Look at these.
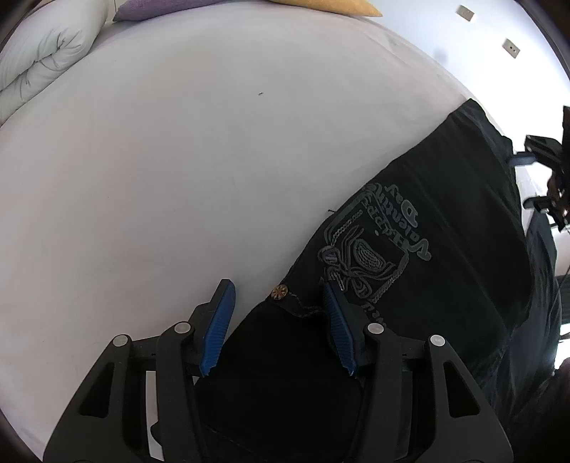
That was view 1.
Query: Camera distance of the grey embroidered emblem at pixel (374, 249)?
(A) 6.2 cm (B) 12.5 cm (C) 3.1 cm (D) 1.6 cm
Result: (B) 12.5 cm
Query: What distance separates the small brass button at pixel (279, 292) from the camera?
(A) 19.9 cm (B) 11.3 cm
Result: (B) 11.3 cm
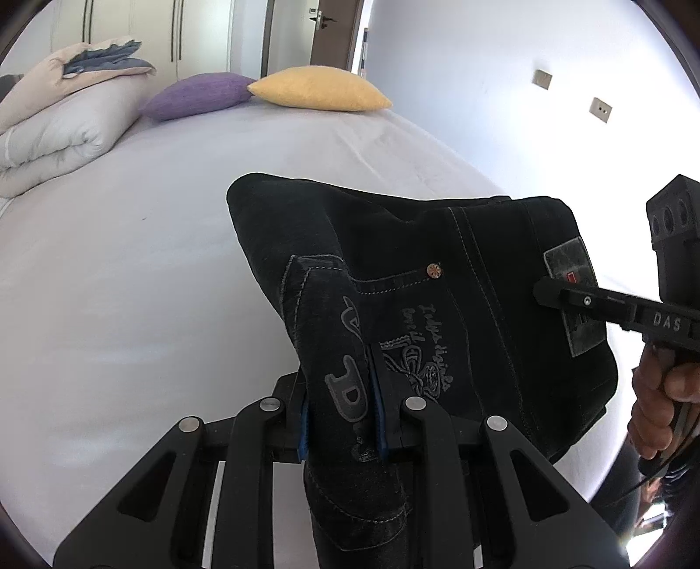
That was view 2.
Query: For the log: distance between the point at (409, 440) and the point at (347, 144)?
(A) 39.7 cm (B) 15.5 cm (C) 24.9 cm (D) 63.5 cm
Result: (D) 63.5 cm
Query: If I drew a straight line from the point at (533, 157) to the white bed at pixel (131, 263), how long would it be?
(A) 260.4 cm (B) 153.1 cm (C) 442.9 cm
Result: (B) 153.1 cm
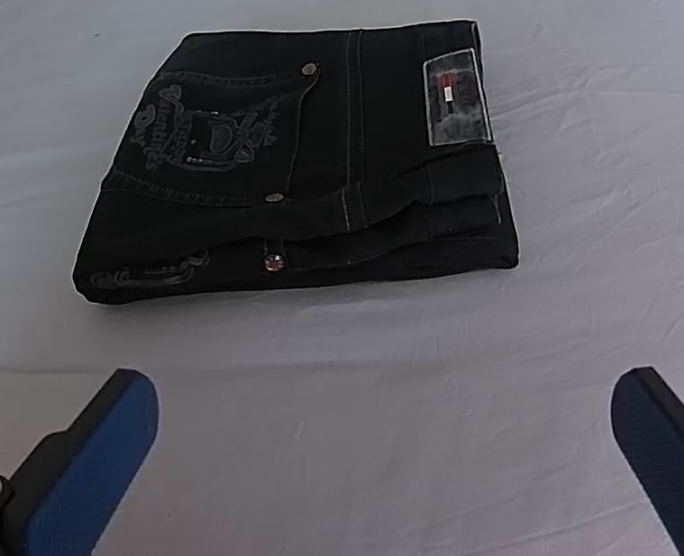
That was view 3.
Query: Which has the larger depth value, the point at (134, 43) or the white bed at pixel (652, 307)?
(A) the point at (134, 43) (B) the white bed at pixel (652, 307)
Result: (A) the point at (134, 43)
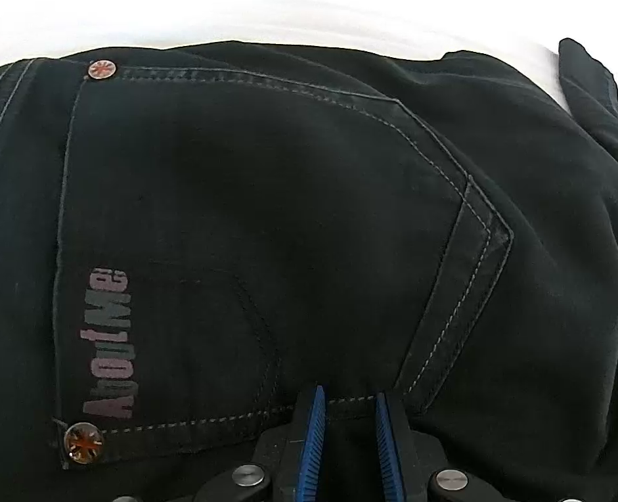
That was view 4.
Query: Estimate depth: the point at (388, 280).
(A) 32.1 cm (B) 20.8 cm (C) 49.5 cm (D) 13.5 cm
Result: (D) 13.5 cm
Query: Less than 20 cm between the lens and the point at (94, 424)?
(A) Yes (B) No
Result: (A) Yes
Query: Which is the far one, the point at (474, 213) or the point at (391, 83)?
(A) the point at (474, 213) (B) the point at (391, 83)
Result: (B) the point at (391, 83)
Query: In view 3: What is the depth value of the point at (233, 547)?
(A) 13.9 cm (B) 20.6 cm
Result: (B) 20.6 cm
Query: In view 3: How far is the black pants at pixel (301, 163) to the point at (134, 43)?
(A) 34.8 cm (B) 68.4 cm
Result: (A) 34.8 cm
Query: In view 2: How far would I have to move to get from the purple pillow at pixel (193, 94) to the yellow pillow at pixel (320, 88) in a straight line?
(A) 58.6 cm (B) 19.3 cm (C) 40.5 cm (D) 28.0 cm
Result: (C) 40.5 cm
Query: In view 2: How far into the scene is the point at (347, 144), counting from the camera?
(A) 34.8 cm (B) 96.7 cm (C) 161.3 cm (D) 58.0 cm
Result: (D) 58.0 cm
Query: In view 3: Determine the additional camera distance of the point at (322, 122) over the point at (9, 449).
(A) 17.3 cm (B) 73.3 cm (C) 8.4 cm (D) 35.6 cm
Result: (C) 8.4 cm
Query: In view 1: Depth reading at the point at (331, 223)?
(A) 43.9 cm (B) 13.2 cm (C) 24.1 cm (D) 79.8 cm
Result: (B) 13.2 cm
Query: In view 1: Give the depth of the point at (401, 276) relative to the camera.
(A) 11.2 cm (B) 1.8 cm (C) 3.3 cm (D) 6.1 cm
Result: (A) 11.2 cm
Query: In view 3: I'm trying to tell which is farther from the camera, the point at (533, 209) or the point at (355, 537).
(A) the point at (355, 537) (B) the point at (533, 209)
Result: (B) the point at (533, 209)
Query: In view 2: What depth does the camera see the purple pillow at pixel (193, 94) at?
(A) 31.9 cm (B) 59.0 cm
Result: (B) 59.0 cm
